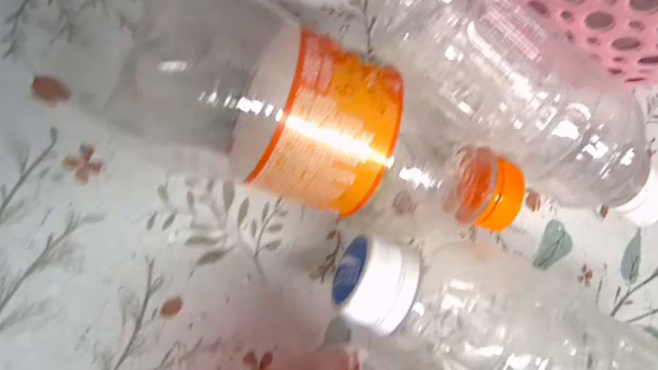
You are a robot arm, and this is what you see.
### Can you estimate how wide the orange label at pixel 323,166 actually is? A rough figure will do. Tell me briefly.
Approximately 4 cm.

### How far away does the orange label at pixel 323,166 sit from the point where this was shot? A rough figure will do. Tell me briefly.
The depth is 21 cm.

